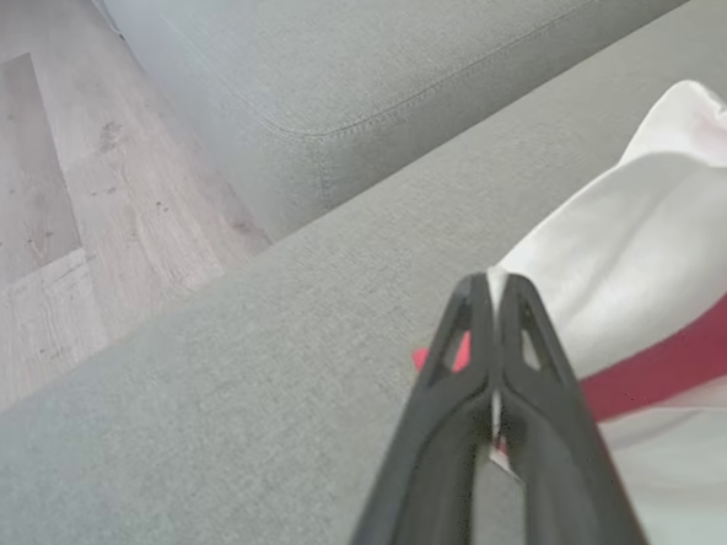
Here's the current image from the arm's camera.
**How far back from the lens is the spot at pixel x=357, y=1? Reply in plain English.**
653 mm from the camera.

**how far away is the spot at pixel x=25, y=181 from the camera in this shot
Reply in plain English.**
Somewhere near 1420 mm.

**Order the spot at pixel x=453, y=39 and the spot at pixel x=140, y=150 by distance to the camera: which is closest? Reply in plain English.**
The spot at pixel x=453, y=39.

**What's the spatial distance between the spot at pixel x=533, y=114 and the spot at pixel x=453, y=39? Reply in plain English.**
It comes to 203 mm.

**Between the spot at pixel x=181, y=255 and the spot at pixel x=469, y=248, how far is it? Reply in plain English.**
My estimate is 824 mm.

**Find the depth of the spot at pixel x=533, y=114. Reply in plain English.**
Approximately 407 mm.

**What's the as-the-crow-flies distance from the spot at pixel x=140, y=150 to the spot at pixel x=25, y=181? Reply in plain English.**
approx 258 mm

